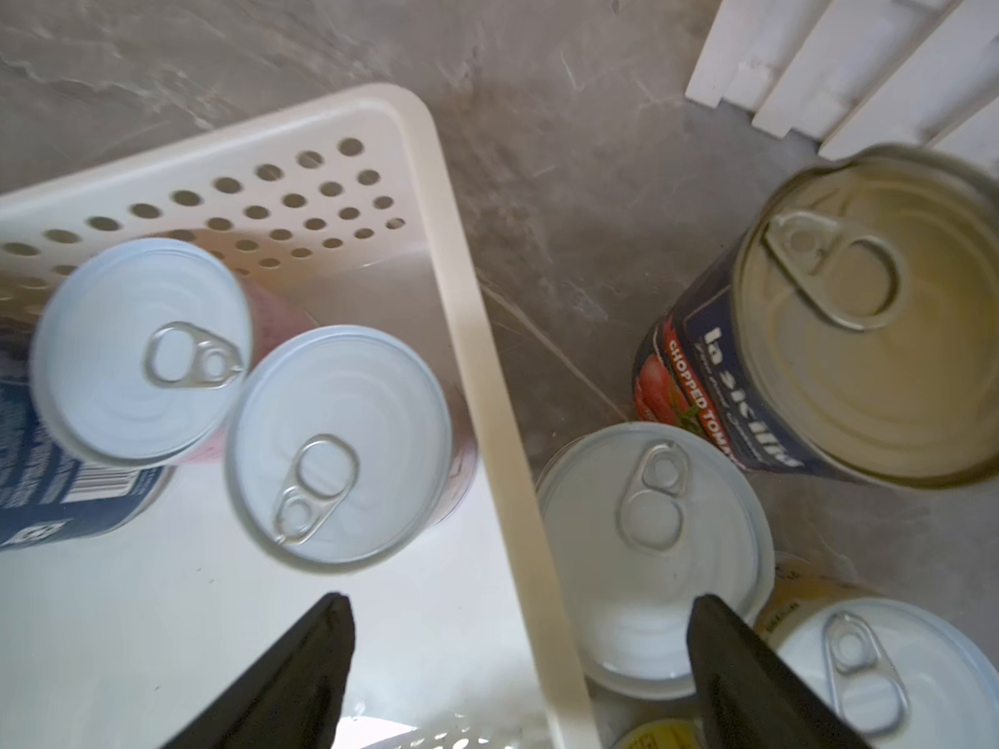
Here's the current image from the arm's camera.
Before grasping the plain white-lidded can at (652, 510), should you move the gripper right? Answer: Yes
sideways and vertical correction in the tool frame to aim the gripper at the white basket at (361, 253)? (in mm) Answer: Left 76 millimetres, then up 47 millimetres
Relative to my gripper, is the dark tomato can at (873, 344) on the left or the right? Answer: Right
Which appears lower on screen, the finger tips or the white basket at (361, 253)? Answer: The finger tips
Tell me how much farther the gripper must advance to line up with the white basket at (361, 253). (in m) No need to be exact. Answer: Around 0.15 metres
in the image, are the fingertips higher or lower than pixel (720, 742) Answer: Higher
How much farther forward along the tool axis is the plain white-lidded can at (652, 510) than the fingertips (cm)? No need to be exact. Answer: Around 4 centimetres
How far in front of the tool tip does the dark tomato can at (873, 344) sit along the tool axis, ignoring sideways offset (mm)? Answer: Around 25 millimetres
